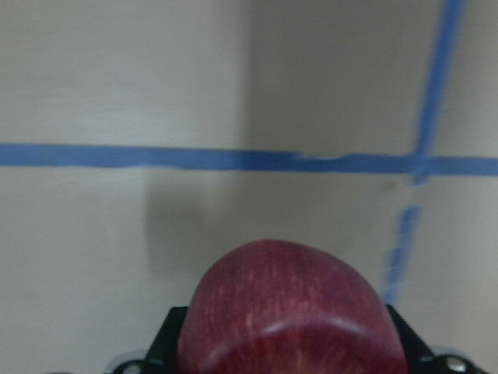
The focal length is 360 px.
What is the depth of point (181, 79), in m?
0.181
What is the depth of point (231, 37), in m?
0.179
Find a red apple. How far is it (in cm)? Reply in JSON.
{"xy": [278, 307], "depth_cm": 12.2}
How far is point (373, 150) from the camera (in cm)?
20.8
